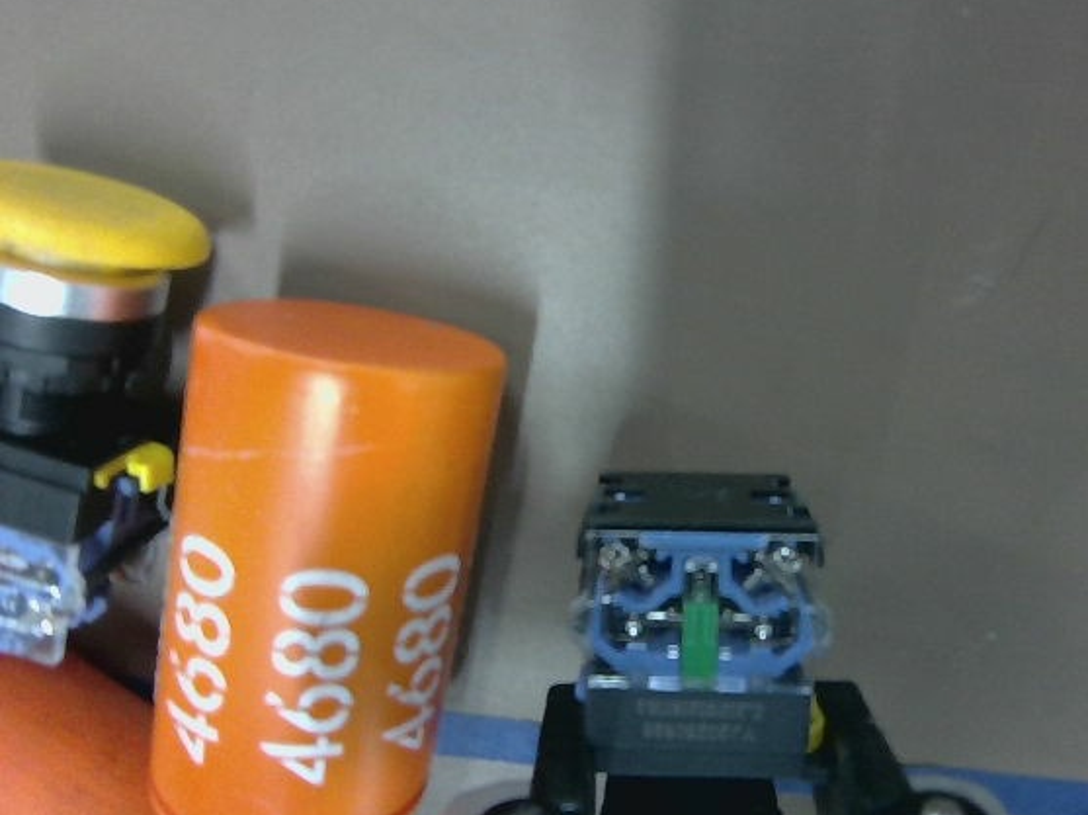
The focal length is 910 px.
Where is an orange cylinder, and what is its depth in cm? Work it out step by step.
Position in the image: (323, 587)
Edge pixels: (166, 569), (461, 605)
Apparent size = √((461 - 166)² + (605 - 569)²) = 297 px
Actual size ≈ 4.4 cm
Depth = focal length · actual size / apparent size = 910 · 4.4 / 297 = 13.5 cm
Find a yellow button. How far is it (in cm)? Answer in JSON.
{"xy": [79, 255], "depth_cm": 13.1}
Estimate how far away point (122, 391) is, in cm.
15.0
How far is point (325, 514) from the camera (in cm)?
12.7
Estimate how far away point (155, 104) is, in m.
0.16
